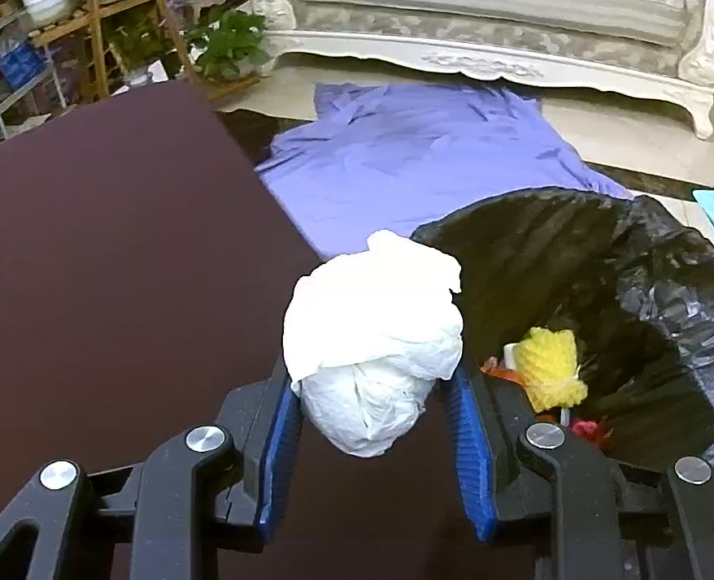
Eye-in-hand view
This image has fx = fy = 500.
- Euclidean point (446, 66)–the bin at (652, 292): 1.345 m
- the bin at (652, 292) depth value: 0.324 m
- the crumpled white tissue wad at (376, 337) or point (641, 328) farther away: point (641, 328)
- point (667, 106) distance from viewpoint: 1.430 m
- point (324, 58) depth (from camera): 1.717 m
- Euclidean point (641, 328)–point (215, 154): 0.318 m
